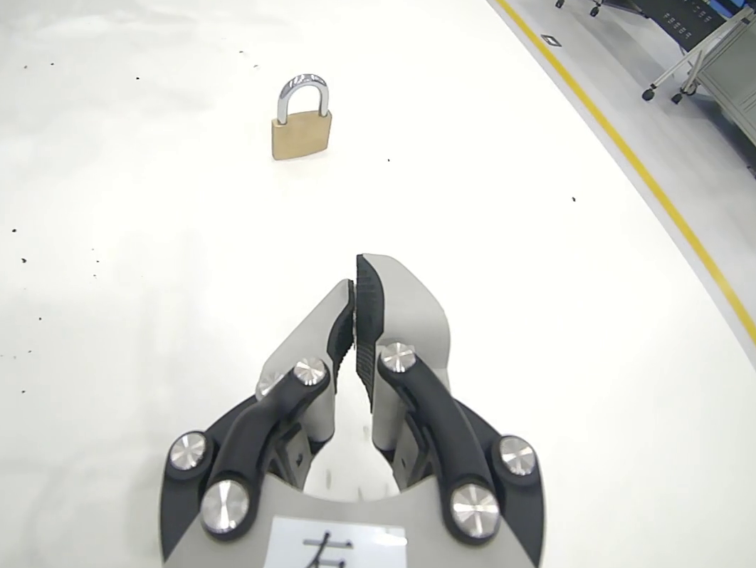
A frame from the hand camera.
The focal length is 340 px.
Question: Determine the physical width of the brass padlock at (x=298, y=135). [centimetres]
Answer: Best guess: 4 centimetres.

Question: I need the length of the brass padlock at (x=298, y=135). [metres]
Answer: Looks like 0.06 metres.

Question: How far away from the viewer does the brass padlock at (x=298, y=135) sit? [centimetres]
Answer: The depth is 25 centimetres.

